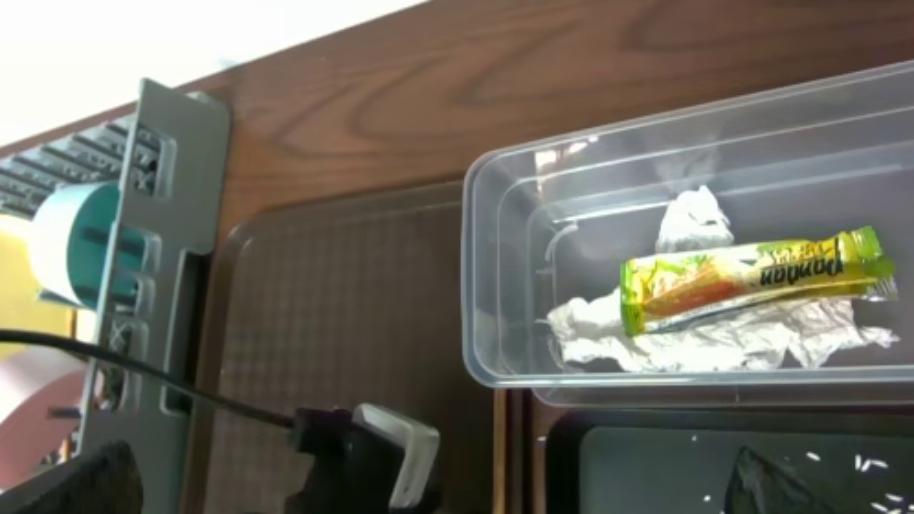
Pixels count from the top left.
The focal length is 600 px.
Q1. What distance is the green-and-yellow wrapper seen at x=681, y=287 from the robot's fingertips? (Unit: cm) Number only.
A1. 27.8

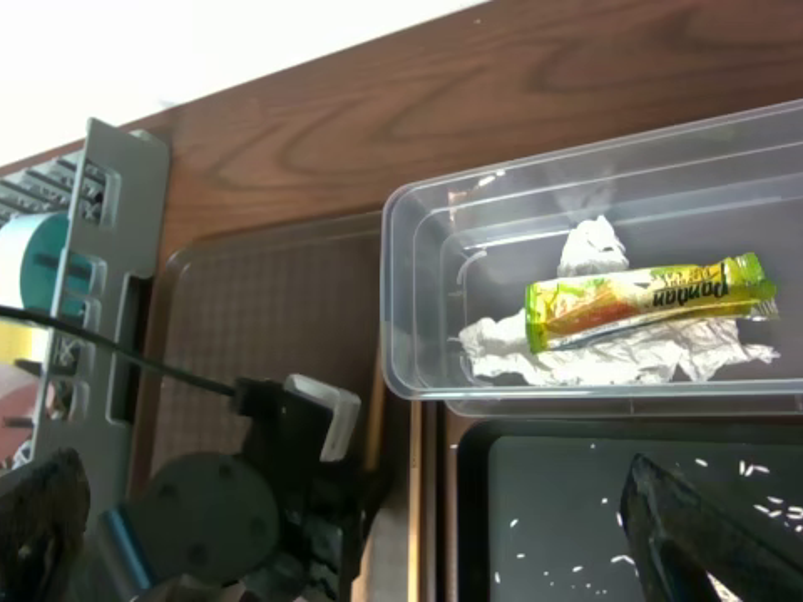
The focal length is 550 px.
Q2. What distance is the green-and-yellow wrapper seen at x=581, y=308 from the robot's fingertips? (Unit: cm) Number only.
A2. 27.8

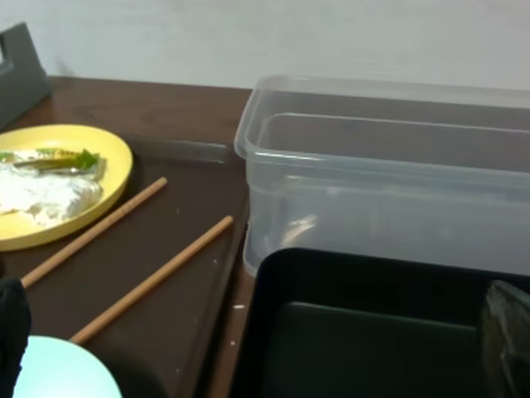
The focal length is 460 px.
Q3. What distance is the chopstick seen at x=210, y=236 from the robot's fingertips? (Unit: cm) Number only.
A3. 27.0

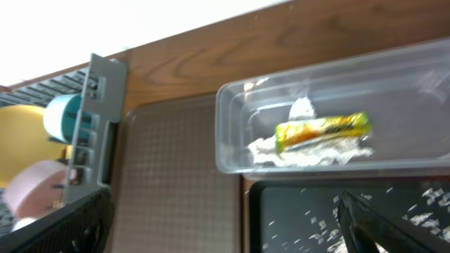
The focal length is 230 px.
Q4. What distance is the green-and-yellow wrapper seen at x=294, y=132 from the robot's fingertips? (Unit: cm) Number only.
A4. 27.5

